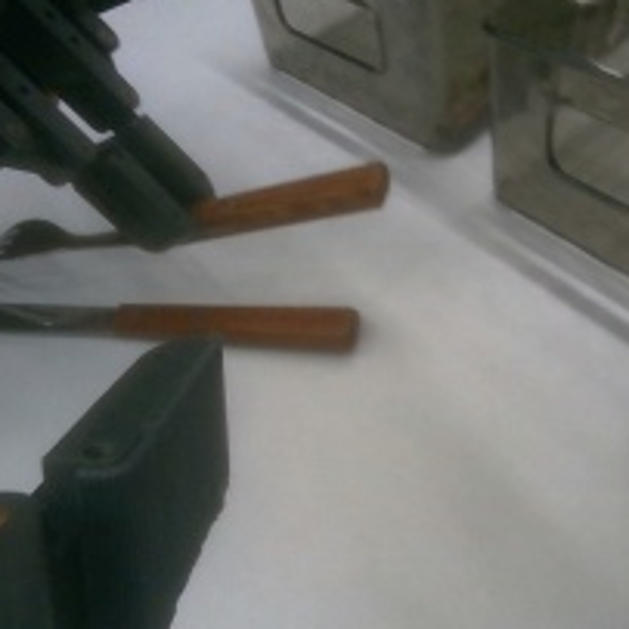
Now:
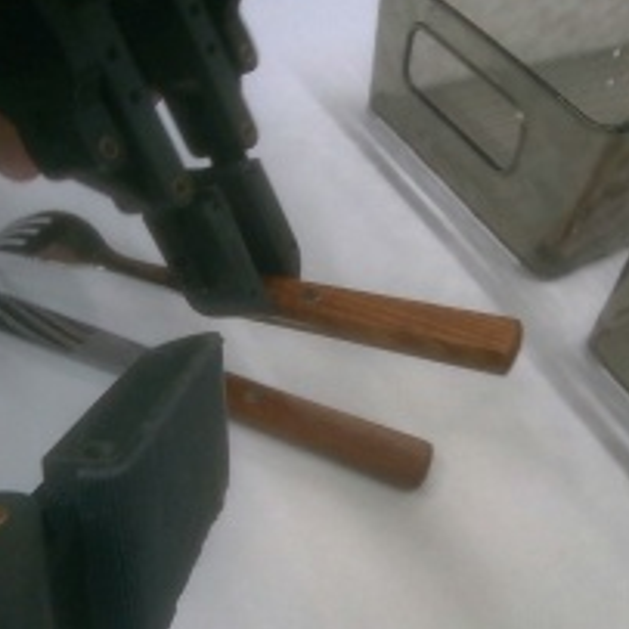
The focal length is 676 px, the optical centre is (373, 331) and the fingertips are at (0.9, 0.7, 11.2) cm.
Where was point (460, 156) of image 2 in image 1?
[343, 73]
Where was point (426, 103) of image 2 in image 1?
[306, 40]
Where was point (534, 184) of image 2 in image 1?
[404, 70]
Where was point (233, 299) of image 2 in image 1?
[163, 226]
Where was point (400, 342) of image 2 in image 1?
[297, 213]
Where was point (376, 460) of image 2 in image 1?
[310, 336]
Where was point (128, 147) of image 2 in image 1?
[31, 127]
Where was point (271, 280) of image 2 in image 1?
[192, 206]
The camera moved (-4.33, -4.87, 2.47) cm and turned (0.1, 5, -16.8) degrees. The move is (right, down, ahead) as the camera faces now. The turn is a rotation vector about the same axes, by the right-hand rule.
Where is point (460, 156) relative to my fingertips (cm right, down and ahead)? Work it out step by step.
In image 1: (343, 73)
Lens distortion: small
Corrected for the turn = (343, 73) rotated by (-0.1, -5, 16.8) degrees = (361, 67)
Disparity in x = 361 - 460 = -99 px
Pixels from centre = 361 - 373 = -12 px
Depth = (focal length * move right - pixels from centre * move ahead) / disparity = (676 * (-4.33) - (-12) * 2.47) / (-99) = (-2927.08 - (-29.64)) / (-99) = -2897.44 / (-99) = 29.3 cm
Right of the camera = (x - centre x) * depth / focal length = (460 - 373) * 29.3 / 676 = 3.8 cm
Down from the camera = (y - centre y) * depth / focal length = (156 - 331) * 29.3 / 676 = -7.6 cm
Offset = (right, down, depth) - fingertips = (3.8, -7.6, 29.3) - (0.9, 0.7, 11.2) = (2.9, -8.3, 18.1) cm
Between the fingers? no
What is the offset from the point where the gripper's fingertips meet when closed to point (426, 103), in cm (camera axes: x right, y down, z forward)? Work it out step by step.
In image 1: (306, 40)
Lens distortion: small
Corrected for the turn = (306, 40) rotated by (-0.1, -5, 16.8) degrees = (335, 24)
Disparity in x = 335 - 426 = -91 px
Pixels from centre = 335 - 373 = -38 px
Depth = (focal length * move right - pixels from centre * move ahead) / disparity = (676 * (-4.33) - (-38) * 2.47) / (-91) = (-2927.08 - (-93.86)) / (-91) = -2833.22 / (-91) = 31.1 cm
Right of the camera = (x - centre x) * depth / focal length = (426 - 373) * 31.1 / 676 = 2.4 cm
Down from the camera = (y - centre y) * depth / focal length = (103 - 331) * 31.1 / 676 = -10.5 cm
Offset = (right, down, depth) - fingertips = (2.4, -10.5, 31.1) - (0.9, 0.7, 11.2) = (1.5, -11.2, 19.9) cm
Between the fingers? no
